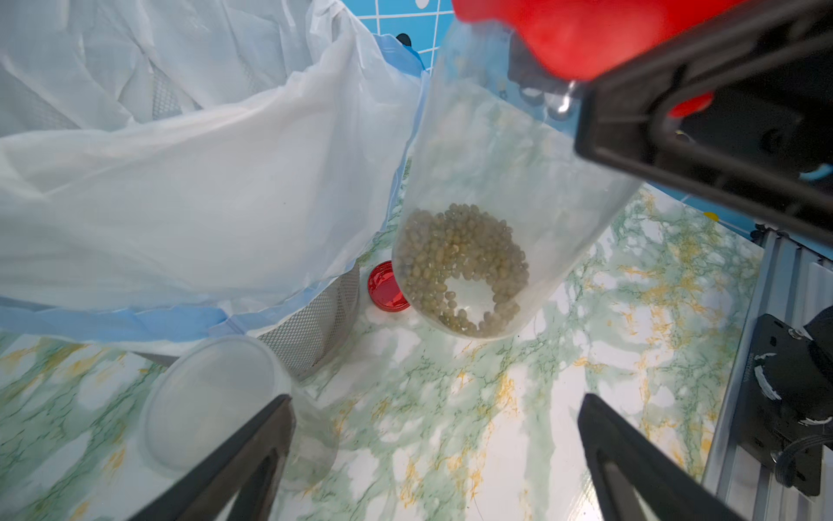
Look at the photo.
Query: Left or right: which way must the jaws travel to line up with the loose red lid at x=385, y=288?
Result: left
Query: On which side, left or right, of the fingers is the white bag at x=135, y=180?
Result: left
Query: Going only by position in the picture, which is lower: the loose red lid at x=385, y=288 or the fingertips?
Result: the fingertips
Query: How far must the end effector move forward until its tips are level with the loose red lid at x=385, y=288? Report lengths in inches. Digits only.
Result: 9.6
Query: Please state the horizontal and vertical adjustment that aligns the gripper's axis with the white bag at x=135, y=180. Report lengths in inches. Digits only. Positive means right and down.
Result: [-3.6, -2.5]
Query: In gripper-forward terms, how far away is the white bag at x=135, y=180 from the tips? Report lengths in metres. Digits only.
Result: 0.027
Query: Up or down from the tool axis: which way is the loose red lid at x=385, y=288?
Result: down
